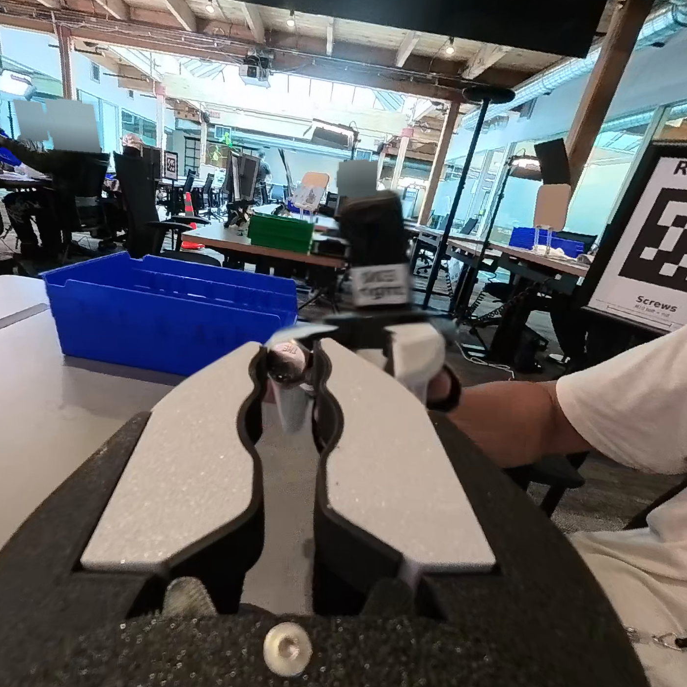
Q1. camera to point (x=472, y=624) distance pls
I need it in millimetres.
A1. 55 mm

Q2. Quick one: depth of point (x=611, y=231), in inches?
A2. 32.7 in

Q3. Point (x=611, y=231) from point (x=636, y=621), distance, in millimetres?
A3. 699 mm

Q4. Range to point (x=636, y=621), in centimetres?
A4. 33.9 cm

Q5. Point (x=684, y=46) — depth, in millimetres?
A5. 4361 mm

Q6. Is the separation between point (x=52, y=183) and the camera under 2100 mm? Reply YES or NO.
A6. NO

